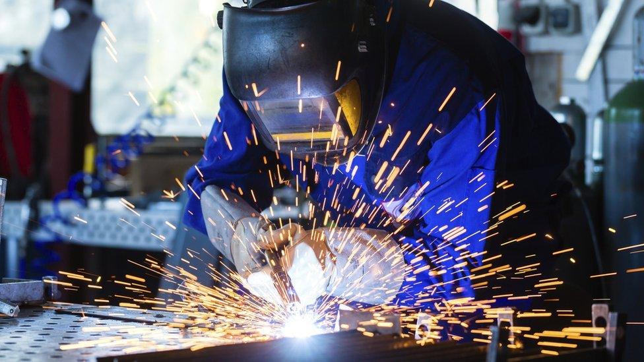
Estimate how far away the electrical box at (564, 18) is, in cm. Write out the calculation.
Opposite edges: (548, 18), (580, 18)
Real size: about 10.2 cm
Size in pixels = 580 - 548 = 32 px
Focal length: about 1370 px
Distance = focal length * real size / size in pixels = 1370 * 10.2 / 32 = 436.7 cm
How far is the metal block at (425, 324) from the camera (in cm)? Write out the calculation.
Opposite edges: (426, 313), (421, 340)
Real size: about 3.8 cm
Size in pixels = sqrt((426 - 421)^2 + (340 - 313)^2) = 27 px
Distance = focal length * real size / size in pixels = 1370 * 3.8 / 27 = 192.8 cm
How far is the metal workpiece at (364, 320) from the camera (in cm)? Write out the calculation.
Opposite edges: (337, 320), (400, 325)
Real size: about 8.9 cm
Size in pixels = sqrt((400 - 337)^2 + (325 - 320)^2) = 63 px
Distance = focal length * real size / size in pixels = 1370 * 8.9 / 63 = 193.5 cm
